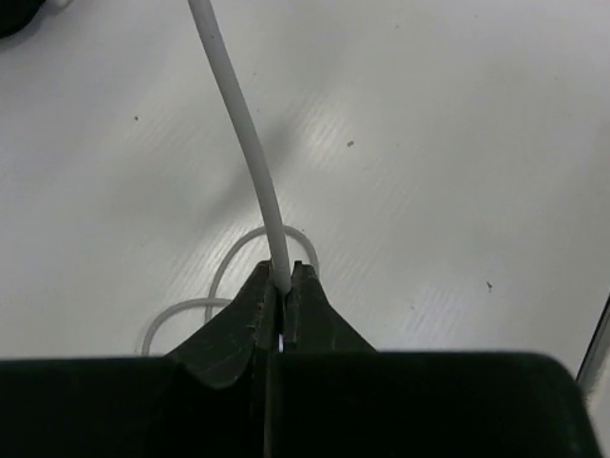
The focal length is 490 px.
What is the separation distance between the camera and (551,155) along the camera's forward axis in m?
0.372

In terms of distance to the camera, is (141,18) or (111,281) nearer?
(111,281)

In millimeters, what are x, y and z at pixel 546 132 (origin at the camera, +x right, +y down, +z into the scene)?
(187, -74, 375)

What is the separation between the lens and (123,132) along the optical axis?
31.1 cm

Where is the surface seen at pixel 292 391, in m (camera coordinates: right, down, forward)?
(-0.001, 0.013, 0.038)

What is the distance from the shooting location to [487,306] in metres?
0.335

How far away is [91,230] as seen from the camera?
0.969 feet

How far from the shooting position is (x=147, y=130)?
12.39 inches

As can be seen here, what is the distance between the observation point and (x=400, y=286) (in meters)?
0.326

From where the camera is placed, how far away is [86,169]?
0.302 metres

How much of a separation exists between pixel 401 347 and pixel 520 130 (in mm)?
190

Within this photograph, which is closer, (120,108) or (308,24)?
(120,108)

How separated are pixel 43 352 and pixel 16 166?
0.111 metres

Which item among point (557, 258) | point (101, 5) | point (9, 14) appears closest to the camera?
point (9, 14)

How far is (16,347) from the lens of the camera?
275 millimetres

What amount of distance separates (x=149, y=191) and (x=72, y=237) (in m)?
0.052

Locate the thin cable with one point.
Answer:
(233,101)

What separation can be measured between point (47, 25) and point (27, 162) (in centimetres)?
9.4
